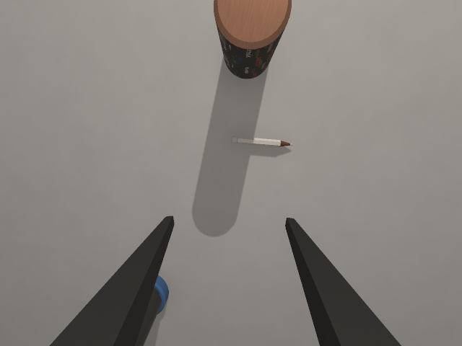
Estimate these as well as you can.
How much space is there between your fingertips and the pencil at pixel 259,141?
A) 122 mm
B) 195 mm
B
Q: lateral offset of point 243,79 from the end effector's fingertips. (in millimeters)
Right by 18 mm
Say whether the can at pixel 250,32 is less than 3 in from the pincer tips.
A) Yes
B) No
B
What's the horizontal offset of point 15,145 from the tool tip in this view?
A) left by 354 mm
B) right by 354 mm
A
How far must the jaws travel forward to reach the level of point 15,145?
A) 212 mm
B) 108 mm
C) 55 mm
A
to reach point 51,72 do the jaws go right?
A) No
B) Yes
A
